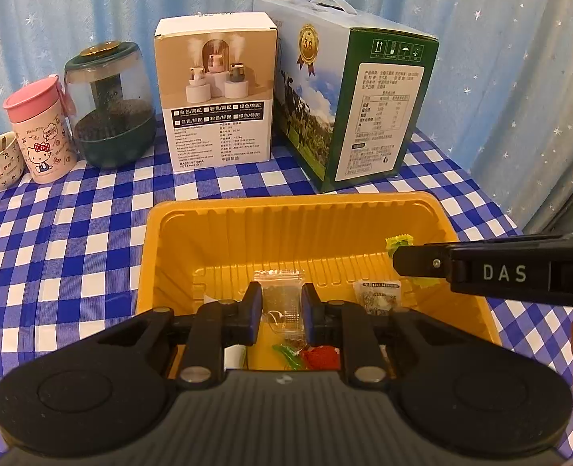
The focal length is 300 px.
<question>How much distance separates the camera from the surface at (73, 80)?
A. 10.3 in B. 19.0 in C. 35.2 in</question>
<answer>A. 10.3 in</answer>
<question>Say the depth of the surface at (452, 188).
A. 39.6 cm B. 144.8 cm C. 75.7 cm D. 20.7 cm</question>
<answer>A. 39.6 cm</answer>
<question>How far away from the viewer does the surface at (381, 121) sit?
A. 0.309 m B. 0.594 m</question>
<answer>A. 0.309 m</answer>
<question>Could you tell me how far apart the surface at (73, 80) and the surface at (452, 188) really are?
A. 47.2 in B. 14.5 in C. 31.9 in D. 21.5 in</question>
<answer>D. 21.5 in</answer>
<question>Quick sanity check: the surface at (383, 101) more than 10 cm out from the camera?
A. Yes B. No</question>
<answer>A. Yes</answer>
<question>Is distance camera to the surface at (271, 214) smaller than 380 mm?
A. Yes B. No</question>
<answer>A. Yes</answer>
